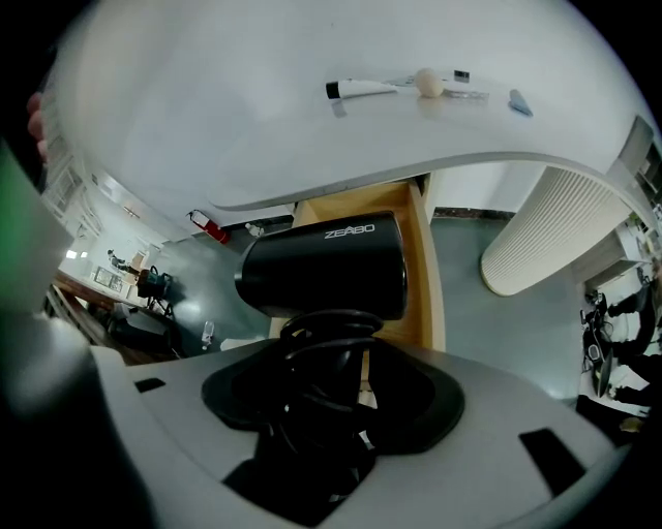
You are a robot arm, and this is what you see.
Q: Report the depth value at the spot at 238,248.
A: 125.0 cm
Q: Find the black hair dryer and give the pixel.
A: 326,268
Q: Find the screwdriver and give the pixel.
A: screwdriver not found
